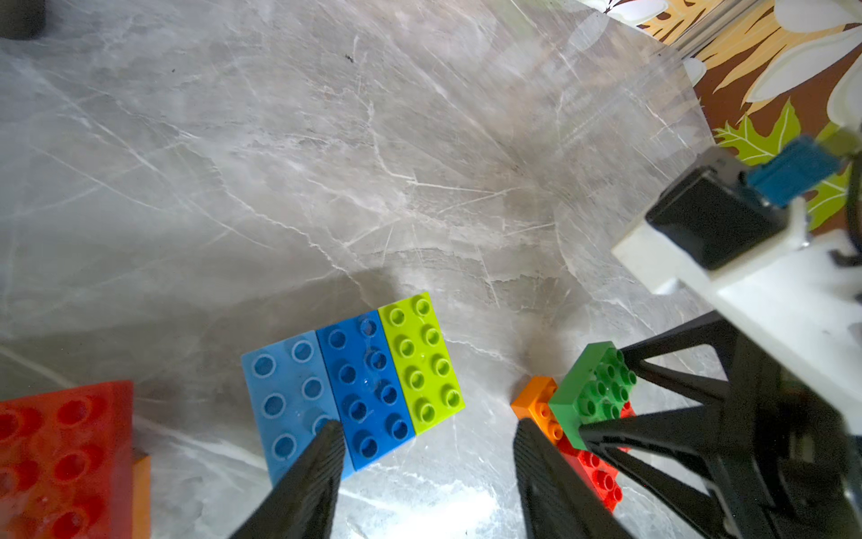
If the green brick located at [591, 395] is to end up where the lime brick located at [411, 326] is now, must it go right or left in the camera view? left
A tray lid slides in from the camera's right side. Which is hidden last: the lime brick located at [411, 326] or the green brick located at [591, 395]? the lime brick
